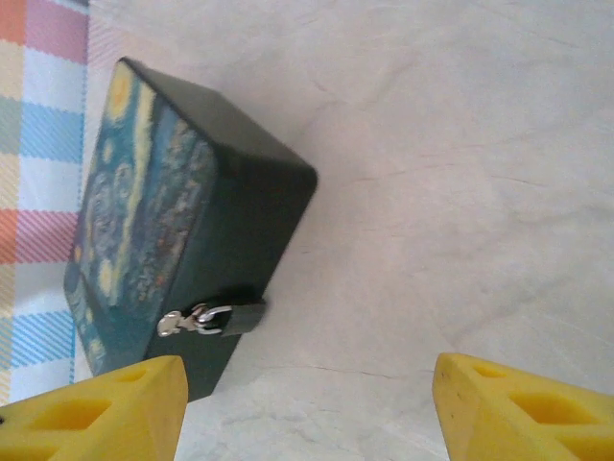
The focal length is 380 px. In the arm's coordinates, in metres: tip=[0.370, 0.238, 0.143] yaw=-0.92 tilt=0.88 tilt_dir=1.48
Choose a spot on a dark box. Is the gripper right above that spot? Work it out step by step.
Dark box: pixel (197, 197)
Spot straight below the gripper: (480, 317)
Error right in the image ≈ -0.120 m
Error up in the image ≈ 0.065 m
Image right, in the arm's axes = (cos(yaw), sin(yaw)) = (cos(-0.92), sin(-0.92)) = (0.606, -0.796)
Image up, in the arm's axes = (-sin(yaw), cos(yaw)) = (0.796, 0.606)
Move = error right × image right + error up × image up = -0.120 × (0.606, -0.796) + 0.065 × (0.796, 0.606) = (-0.021, 0.135) m
New position = tip + move = (0.370, 0.238) + (-0.021, 0.135) = (0.349, 0.373) m
Length of the move = √((-0.021)² + 0.135²) = 0.137 m
Lined up (within 0.02 m)? 0.137 ≥ 0.02, so no
